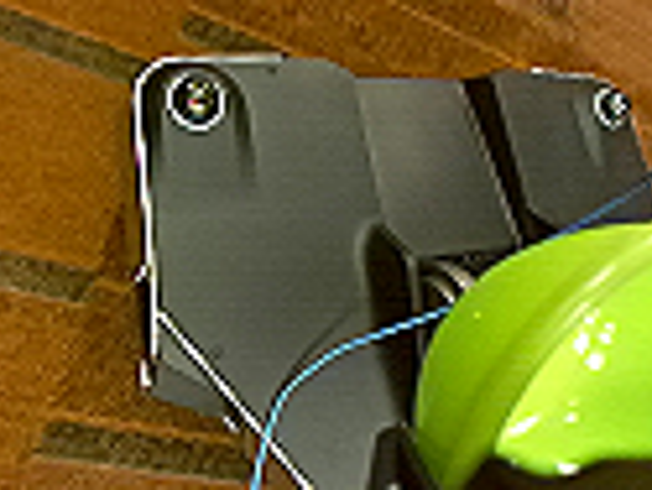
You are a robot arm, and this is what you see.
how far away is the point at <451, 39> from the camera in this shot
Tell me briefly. Roughly 92.6 cm from the viewpoint.
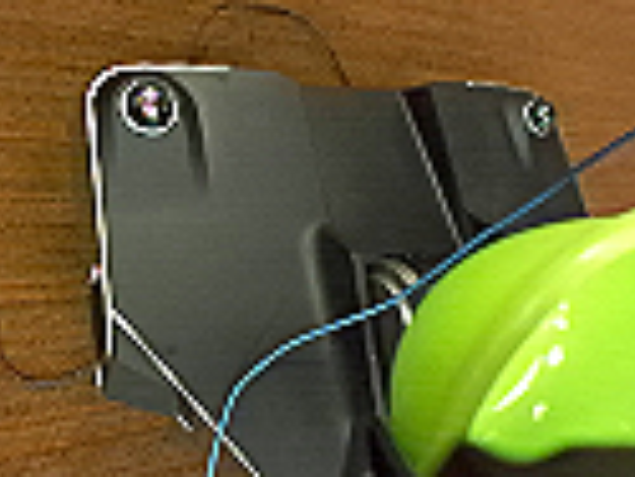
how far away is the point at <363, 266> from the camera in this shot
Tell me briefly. Roughly 44.3 cm from the viewpoint.
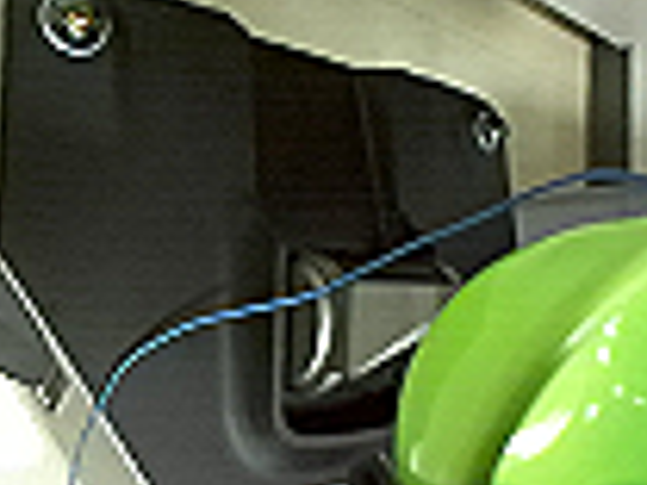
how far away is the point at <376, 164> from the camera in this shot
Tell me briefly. Roughly 67.9 cm from the viewpoint.
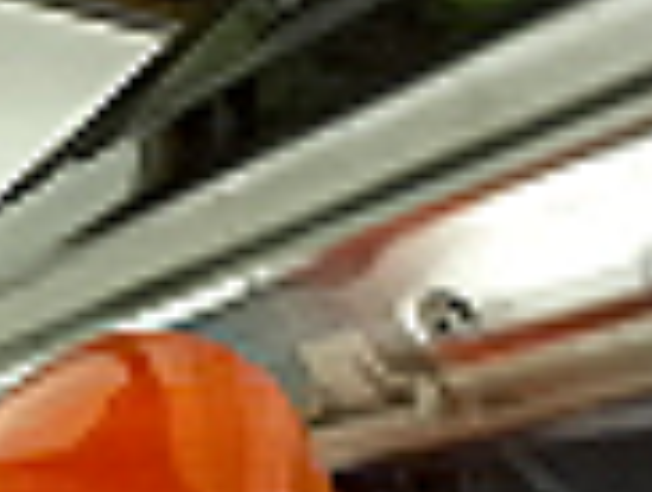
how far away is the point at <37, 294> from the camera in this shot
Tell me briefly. Roughly 24.0 cm from the viewpoint.
